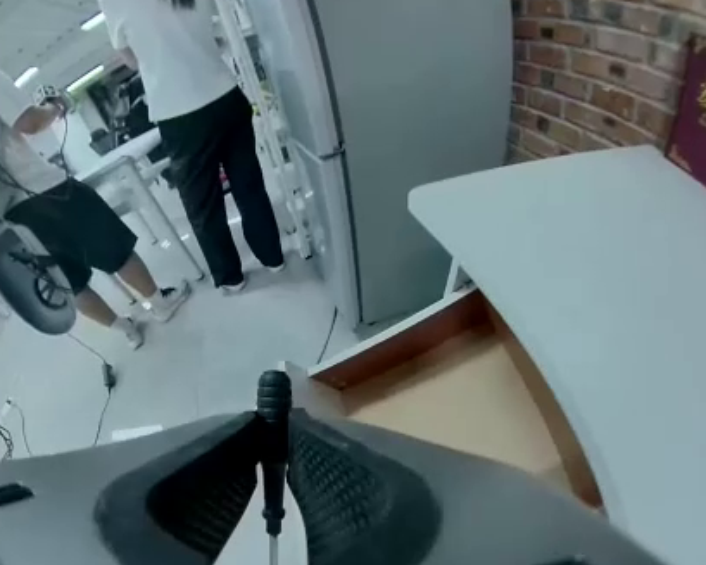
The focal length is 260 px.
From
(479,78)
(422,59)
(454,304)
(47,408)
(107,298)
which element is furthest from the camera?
(107,298)

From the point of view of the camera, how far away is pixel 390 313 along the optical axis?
100.9cm

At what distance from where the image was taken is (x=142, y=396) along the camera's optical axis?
32.57 inches

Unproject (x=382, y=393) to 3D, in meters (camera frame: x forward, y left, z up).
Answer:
(0.419, -0.053, -0.178)

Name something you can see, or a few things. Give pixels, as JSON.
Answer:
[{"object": "worktop", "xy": [624, 270]}]

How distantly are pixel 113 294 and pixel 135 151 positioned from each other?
1.047 m

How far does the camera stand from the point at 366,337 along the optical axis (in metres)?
1.005

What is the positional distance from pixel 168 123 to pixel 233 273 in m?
0.716

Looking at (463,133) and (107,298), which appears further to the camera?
(107,298)

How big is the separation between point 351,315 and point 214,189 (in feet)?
2.363

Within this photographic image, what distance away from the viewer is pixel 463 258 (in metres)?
0.207

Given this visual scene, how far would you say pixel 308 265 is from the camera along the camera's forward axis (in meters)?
1.285

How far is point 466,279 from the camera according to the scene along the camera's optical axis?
338 mm

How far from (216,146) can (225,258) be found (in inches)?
19.83

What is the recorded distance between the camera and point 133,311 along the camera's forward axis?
3.728ft

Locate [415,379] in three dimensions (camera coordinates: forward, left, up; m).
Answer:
(0.410, -0.101, -0.150)

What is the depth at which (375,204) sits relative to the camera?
0.651 meters

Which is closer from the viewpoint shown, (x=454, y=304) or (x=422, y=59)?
(x=454, y=304)
